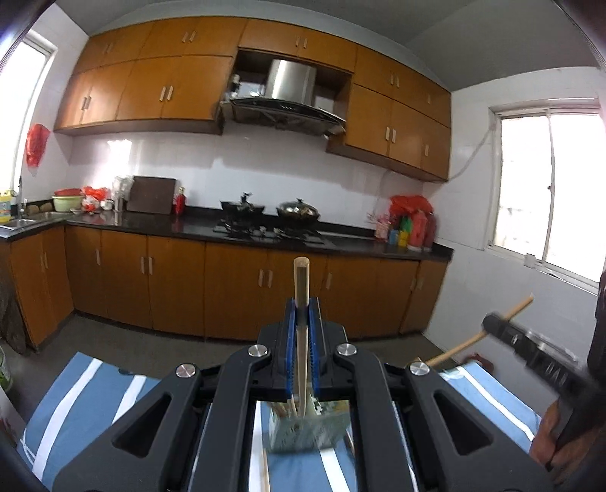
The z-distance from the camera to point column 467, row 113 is 1.5 m.
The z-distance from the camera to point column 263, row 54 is 1.3 m.
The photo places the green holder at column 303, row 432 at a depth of 0.3 m.
